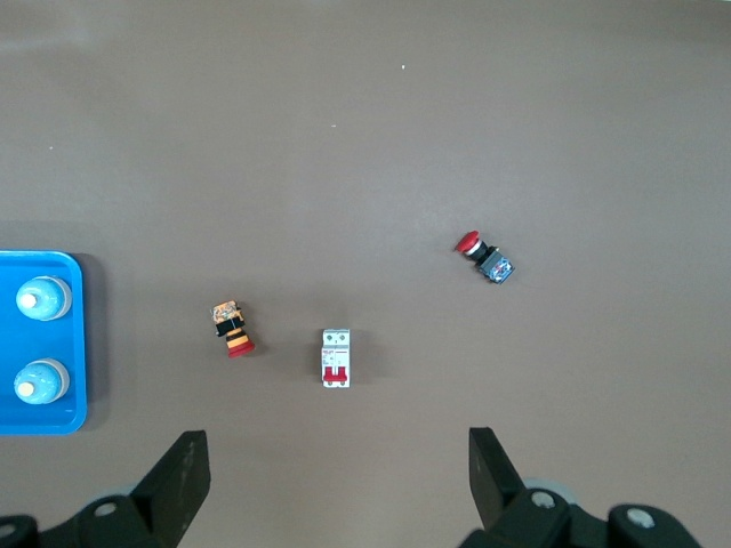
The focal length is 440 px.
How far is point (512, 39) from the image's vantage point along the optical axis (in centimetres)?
61.5

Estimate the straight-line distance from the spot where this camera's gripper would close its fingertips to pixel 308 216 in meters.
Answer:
0.498

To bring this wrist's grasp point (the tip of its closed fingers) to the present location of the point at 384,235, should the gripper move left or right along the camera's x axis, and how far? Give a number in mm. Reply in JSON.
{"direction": "right", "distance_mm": 34}

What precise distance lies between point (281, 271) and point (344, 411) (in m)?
0.227

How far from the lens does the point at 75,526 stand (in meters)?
0.099

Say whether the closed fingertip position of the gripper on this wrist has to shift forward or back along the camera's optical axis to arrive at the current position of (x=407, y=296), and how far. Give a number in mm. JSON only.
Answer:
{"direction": "forward", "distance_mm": 479}

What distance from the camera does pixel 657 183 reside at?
0.629 meters

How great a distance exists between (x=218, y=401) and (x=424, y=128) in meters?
0.498

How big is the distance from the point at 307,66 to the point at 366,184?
183mm

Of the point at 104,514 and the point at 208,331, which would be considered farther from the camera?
the point at 208,331

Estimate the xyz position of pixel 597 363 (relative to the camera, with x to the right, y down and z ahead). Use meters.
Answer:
(0.340, 0.130, 0.649)

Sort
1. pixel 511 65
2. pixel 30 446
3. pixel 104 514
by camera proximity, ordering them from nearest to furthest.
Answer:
pixel 104 514 → pixel 511 65 → pixel 30 446

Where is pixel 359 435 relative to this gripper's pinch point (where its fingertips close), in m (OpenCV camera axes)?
(-0.002, 0.179, 0.494)

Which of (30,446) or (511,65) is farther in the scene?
(30,446)

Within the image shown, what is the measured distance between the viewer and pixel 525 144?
0.626m

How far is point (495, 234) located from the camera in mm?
635

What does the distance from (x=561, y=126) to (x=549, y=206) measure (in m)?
0.114

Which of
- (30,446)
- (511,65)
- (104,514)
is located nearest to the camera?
(104,514)

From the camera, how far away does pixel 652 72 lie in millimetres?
617

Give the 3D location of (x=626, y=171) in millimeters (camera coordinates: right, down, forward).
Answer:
(370, -149, 628)

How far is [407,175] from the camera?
0.630 metres

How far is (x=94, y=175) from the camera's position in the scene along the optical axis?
24.80 inches

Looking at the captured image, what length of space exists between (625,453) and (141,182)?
0.820 metres

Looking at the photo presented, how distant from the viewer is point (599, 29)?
2.013 ft

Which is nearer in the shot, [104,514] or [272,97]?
[104,514]

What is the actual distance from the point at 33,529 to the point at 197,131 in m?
0.612

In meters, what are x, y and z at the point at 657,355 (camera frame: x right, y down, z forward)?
(0.428, 0.118, 0.648)
